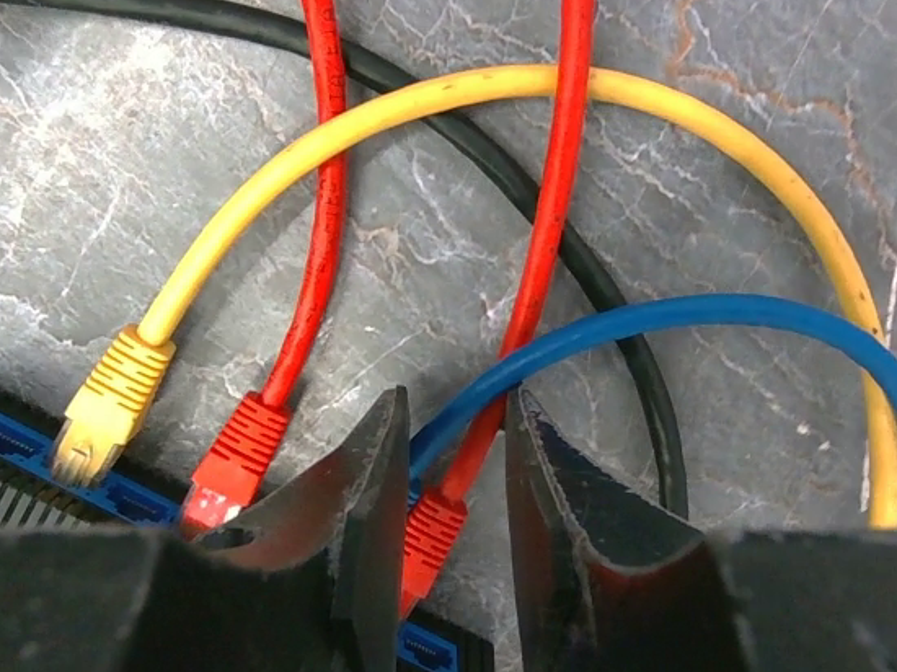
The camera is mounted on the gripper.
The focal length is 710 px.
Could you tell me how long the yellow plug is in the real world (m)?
0.033m

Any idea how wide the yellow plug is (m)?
0.014m

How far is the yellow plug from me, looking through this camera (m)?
0.144m

